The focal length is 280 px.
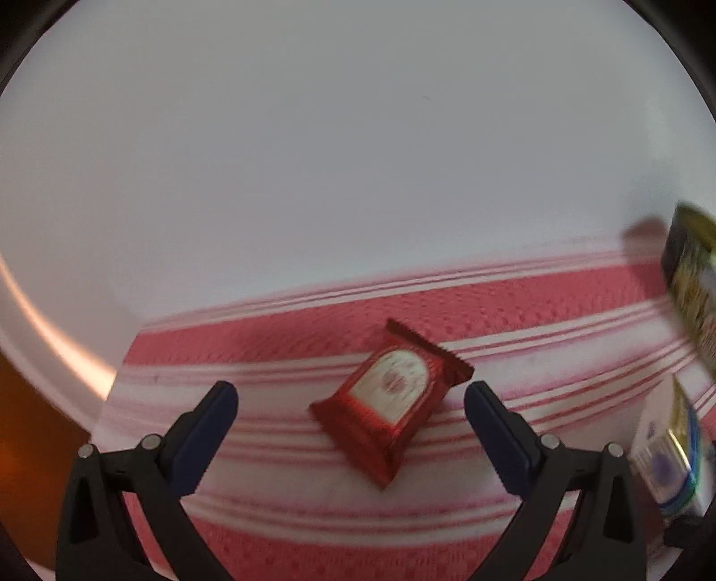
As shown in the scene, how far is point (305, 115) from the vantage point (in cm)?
14.2

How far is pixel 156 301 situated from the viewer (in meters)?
0.262

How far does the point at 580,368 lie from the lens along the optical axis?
4.97 inches

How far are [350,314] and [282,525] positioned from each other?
156 millimetres

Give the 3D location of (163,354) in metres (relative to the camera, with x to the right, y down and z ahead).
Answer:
(-0.197, 0.053, 0.231)

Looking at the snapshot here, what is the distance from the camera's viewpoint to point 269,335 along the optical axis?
0.215m

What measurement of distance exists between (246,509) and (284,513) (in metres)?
0.025

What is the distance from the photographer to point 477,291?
7.73 inches

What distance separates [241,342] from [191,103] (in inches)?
7.68

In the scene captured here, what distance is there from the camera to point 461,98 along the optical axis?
131mm

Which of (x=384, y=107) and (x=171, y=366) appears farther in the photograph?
(x=171, y=366)

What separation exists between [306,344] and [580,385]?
0.193m

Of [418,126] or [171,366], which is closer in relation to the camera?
[418,126]

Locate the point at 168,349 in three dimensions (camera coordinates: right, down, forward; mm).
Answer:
(-190, 49, 234)

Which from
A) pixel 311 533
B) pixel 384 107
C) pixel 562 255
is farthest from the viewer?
pixel 562 255

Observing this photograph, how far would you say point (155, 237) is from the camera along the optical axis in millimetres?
203

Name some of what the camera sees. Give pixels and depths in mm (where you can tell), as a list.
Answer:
- printed tin (692,286)
- tissue pack (671,452)
- tablecloth (278,501): 118 mm
- plain white wall (340,157): 163 mm
- brown wooden door (31,429)
- red snack packet (392,402)

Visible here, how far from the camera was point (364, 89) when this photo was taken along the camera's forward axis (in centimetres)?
13.1
